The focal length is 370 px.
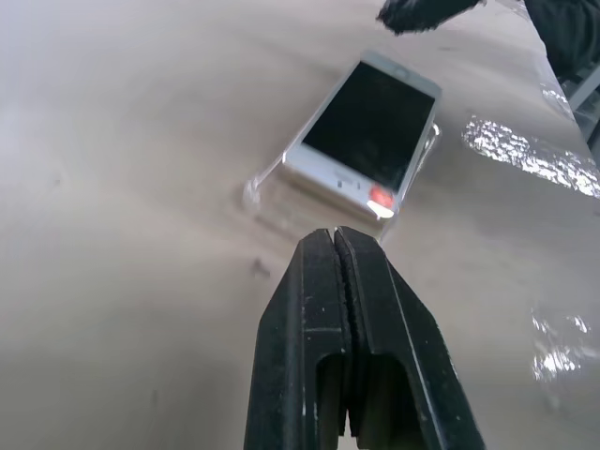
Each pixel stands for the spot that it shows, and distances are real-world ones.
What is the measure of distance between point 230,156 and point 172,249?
2.26 inches

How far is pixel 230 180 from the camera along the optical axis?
16.0 cm

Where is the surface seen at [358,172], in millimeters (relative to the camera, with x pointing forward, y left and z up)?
(166, -26, 24)

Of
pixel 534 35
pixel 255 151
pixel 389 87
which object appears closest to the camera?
pixel 255 151

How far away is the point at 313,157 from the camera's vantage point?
0.166m

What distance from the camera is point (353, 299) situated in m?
0.065

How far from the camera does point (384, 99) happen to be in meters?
0.208

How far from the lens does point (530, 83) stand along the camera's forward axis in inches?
12.42

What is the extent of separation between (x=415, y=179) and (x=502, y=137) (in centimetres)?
9.6

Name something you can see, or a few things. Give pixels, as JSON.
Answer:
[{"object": "clear plastic phone case", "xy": [267, 184]}]

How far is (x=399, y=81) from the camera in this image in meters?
0.225

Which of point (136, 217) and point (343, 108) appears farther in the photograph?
point (343, 108)

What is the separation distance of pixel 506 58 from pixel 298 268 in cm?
36.7

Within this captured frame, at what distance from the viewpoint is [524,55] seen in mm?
359

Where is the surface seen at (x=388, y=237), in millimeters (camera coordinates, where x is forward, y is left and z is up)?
(161, -38, -5)

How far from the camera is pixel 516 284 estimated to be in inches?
6.24

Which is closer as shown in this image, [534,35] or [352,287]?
[352,287]
